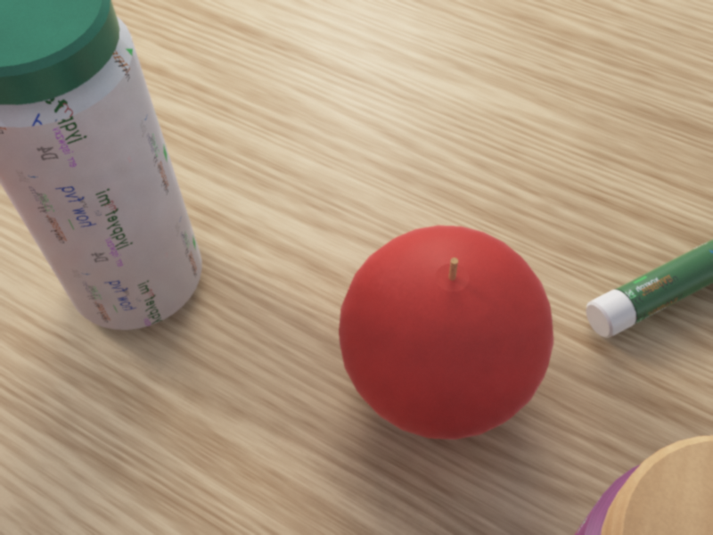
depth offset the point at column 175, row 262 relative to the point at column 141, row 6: -14.6 centimeters
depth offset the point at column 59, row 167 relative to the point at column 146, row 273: -6.0 centimeters
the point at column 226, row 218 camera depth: 38.8 centimeters
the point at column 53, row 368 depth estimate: 34.4 centimeters
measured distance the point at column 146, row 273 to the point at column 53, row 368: 6.6 centimeters
